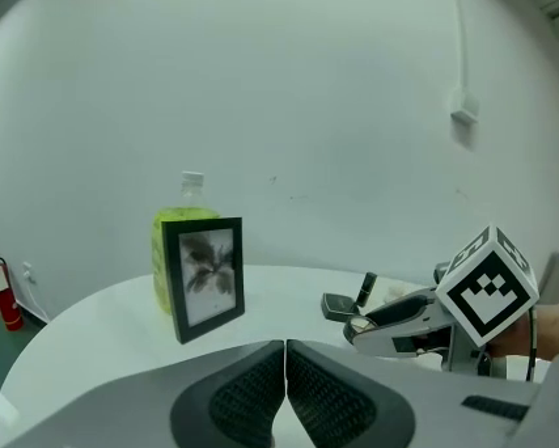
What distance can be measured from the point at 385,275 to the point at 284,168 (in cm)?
44.9

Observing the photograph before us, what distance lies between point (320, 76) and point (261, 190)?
0.351 metres

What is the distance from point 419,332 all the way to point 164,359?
0.943 feet

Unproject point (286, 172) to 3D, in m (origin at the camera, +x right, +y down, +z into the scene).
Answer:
(0.017, -0.138, 0.520)

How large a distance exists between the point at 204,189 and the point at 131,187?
24.9 centimetres

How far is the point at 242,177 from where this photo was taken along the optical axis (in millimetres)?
525

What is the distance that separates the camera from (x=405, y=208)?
1.730 feet

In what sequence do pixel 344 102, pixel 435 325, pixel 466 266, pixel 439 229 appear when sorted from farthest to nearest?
pixel 439 229 → pixel 344 102 → pixel 435 325 → pixel 466 266

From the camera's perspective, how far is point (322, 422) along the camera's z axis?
6.2 cm

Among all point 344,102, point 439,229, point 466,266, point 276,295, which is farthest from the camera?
point 439,229

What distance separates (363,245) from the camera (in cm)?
54.9

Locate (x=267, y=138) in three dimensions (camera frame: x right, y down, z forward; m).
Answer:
(-0.031, -0.226, 0.505)

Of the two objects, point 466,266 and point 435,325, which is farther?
point 435,325

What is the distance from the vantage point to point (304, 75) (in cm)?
47.0

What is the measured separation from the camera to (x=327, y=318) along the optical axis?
32.2 centimetres

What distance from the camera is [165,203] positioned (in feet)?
1.767

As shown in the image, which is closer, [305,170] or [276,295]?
[276,295]

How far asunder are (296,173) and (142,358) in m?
0.497

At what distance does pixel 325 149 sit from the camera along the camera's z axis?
0.507m

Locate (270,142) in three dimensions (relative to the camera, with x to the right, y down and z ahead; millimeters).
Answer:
(-24, -216, 507)

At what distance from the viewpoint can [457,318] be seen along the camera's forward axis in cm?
12.0

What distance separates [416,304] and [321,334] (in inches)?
6.01
